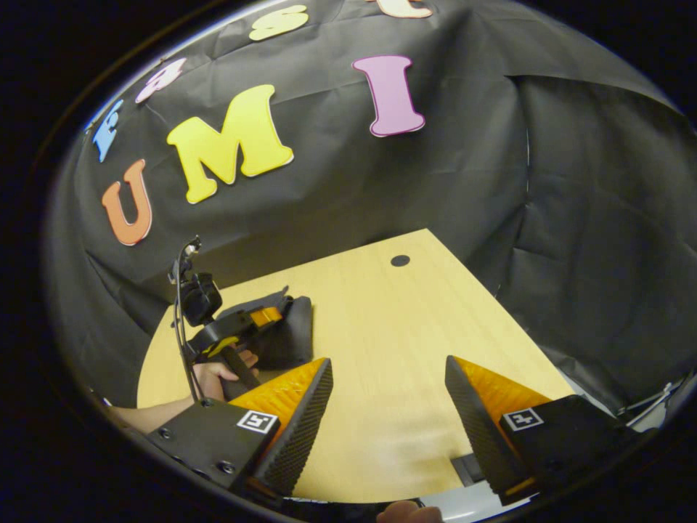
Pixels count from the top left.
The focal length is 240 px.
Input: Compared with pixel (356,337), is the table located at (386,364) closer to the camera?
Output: Yes.
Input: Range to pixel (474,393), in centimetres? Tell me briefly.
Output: Looking through the camera, pixel (474,393) is about 8.7 centimetres away.
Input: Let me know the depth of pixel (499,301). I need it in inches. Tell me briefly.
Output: The z-distance from the camera to pixel (499,301) is 38.2 inches.
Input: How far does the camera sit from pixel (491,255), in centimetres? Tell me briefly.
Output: The estimated depth of pixel (491,255) from the camera is 85.4 centimetres.
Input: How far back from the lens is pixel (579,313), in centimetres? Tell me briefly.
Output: The depth of pixel (579,313) is 57.9 centimetres.
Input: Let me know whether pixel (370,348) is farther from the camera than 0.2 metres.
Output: Yes.
